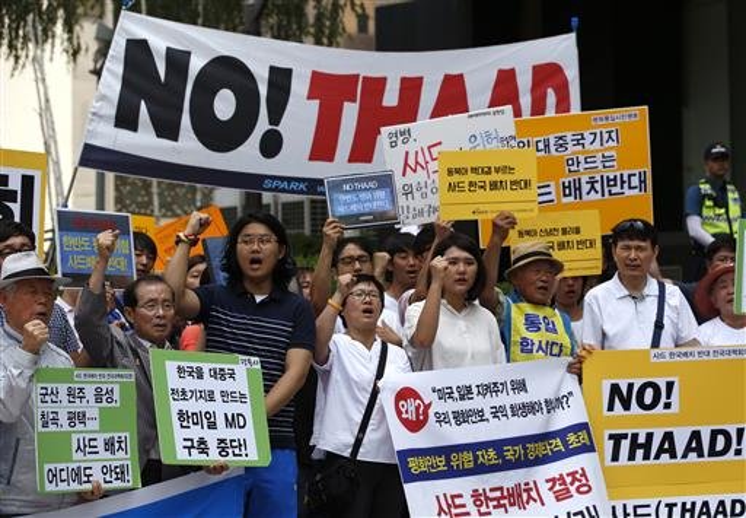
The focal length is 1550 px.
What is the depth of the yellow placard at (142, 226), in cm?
1189.1
